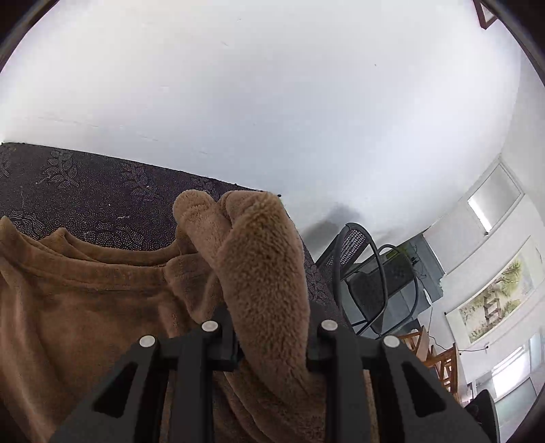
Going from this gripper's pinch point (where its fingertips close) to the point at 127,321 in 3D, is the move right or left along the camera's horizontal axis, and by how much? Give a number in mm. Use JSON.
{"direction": "left", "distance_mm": 142}

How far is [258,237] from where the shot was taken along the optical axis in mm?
78

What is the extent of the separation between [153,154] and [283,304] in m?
0.41

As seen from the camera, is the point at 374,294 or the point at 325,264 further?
the point at 374,294

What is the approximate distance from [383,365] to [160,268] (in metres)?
0.23

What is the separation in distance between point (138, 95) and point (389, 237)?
2.06 meters

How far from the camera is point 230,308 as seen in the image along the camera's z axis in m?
0.08

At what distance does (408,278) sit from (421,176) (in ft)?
2.98

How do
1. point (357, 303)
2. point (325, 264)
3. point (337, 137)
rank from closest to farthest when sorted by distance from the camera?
point (337, 137)
point (325, 264)
point (357, 303)

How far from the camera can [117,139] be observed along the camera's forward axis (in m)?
0.28

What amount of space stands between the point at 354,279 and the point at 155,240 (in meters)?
1.42

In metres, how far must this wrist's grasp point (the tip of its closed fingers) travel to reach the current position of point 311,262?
0.40

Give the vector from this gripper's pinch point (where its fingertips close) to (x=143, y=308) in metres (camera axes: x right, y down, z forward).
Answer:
(-0.132, 0.046, 0.051)

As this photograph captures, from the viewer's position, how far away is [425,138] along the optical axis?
613 millimetres

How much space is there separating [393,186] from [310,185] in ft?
1.70

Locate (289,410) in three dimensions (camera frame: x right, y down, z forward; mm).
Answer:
(9, 81, 69)

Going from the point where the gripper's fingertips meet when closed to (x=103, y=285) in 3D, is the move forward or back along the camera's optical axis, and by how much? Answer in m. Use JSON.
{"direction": "forward", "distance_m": 0.033}

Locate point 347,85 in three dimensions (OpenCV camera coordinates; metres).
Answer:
(0.175, -0.324, 0.364)

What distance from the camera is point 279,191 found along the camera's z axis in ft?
2.04

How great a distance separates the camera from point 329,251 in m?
0.83

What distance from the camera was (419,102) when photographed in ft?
1.43

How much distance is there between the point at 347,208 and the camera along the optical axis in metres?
0.90

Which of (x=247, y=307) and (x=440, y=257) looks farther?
(x=440, y=257)

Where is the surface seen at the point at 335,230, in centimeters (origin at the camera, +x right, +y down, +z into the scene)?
(34.2, 0.0, 106.1)

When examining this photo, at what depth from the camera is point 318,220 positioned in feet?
2.92

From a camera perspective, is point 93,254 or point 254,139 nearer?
point 93,254

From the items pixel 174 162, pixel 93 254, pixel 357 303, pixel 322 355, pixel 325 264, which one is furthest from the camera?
pixel 357 303
